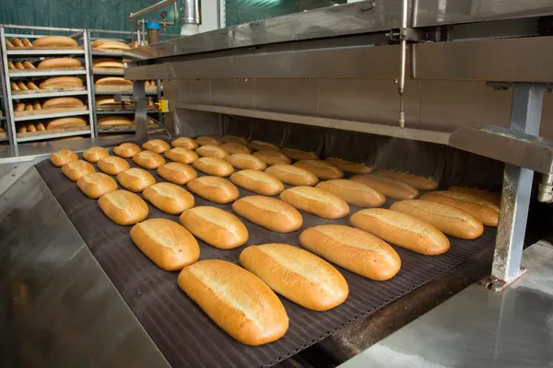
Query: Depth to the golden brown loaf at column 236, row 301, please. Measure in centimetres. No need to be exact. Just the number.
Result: 110
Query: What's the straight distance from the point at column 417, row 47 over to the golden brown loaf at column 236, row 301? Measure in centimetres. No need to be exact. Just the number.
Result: 64
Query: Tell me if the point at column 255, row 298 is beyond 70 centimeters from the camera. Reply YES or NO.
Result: YES
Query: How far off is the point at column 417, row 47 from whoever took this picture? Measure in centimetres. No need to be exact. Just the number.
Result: 119
